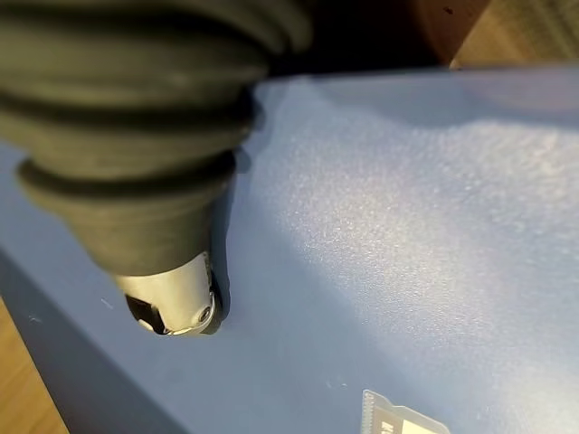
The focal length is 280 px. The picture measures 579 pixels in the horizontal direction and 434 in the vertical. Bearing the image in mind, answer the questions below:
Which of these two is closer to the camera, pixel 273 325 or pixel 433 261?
pixel 433 261

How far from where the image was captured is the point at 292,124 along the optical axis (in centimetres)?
7.2

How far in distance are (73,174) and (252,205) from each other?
0.049 metres

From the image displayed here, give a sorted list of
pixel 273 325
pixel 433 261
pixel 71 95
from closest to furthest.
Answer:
pixel 71 95 → pixel 433 261 → pixel 273 325

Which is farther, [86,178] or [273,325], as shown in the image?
[273,325]

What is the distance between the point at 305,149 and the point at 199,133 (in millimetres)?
29

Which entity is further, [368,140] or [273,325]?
[273,325]

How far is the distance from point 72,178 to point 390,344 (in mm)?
101

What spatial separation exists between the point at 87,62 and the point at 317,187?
0.187ft

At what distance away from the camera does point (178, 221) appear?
0.088 metres

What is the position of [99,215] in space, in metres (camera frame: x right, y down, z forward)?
(-0.048, -0.004, 0.076)

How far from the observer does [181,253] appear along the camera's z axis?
100 mm

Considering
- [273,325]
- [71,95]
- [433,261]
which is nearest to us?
[71,95]

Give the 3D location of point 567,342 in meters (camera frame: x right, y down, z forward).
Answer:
(0.070, 0.027, 0.067)

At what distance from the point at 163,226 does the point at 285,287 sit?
0.152 feet

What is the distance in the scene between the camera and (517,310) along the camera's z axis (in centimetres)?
6.9

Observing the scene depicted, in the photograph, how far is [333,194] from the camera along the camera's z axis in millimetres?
79

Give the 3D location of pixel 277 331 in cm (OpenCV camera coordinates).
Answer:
(0.0, 4.1, 11.4)

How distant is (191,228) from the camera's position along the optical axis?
0.095 m

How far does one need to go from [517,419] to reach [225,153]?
0.122m

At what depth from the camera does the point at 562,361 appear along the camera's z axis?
69 mm

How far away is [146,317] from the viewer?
118 mm

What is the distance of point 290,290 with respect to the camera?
10.1 cm
